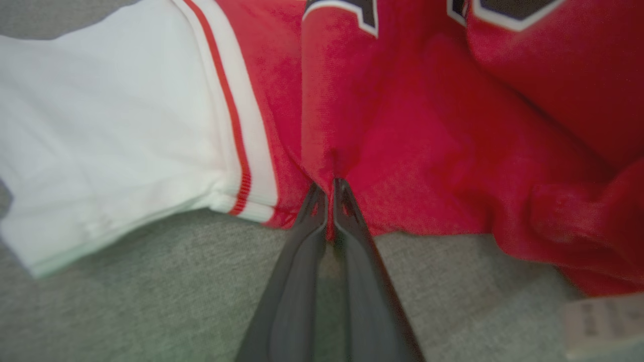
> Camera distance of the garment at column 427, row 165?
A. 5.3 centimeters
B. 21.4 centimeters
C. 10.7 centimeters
C
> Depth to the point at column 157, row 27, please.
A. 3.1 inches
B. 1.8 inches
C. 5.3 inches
C
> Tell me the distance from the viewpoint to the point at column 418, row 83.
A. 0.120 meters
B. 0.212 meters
A
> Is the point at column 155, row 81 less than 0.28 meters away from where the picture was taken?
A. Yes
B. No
A
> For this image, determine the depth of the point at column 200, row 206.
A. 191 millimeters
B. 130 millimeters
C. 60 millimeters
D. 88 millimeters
D
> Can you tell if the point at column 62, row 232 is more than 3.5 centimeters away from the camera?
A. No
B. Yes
B
